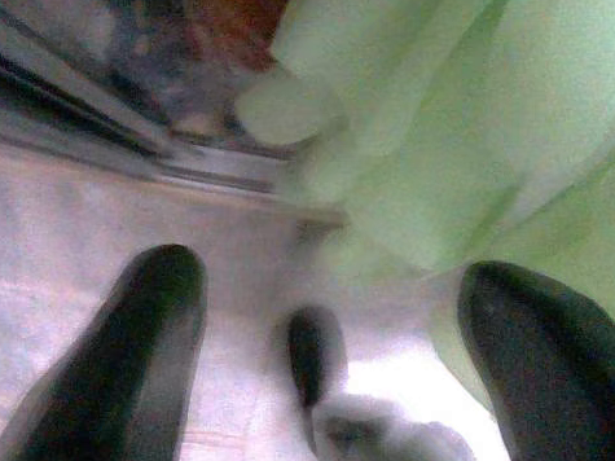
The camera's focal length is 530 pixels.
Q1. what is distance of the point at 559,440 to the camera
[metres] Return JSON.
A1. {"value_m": 0.072}

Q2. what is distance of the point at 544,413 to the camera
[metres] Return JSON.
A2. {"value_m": 0.075}

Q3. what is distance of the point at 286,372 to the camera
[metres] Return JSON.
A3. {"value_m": 0.652}

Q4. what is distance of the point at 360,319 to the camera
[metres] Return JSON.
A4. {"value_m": 0.613}

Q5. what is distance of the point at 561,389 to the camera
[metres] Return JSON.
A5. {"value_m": 0.071}

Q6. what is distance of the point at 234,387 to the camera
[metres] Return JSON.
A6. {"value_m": 0.656}

